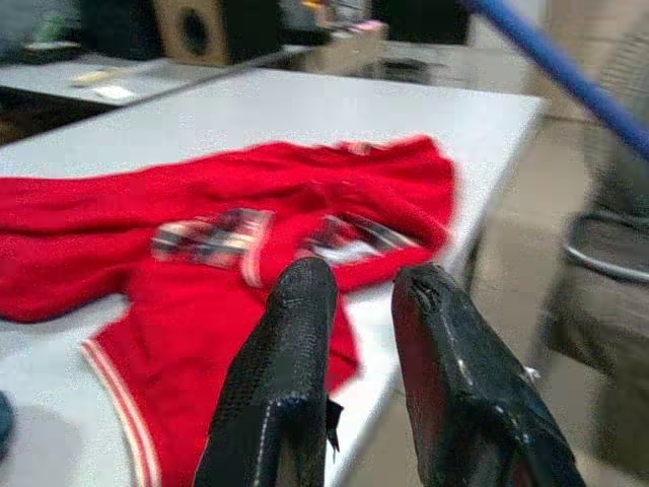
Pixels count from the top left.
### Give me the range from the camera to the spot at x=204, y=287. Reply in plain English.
Maybe 33 centimetres.

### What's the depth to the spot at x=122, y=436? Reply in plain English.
Roughly 23 centimetres from the viewpoint.

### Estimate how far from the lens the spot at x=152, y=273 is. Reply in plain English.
Somewhere near 33 centimetres.

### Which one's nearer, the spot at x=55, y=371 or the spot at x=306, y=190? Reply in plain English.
Looks like the spot at x=55, y=371.

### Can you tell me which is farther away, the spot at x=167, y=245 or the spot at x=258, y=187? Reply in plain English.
The spot at x=258, y=187 is further away.

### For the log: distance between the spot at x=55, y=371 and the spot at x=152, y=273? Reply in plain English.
Roughly 9 centimetres in a straight line.

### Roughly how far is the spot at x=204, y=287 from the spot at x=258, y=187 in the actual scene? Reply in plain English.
I'd say 15 centimetres.

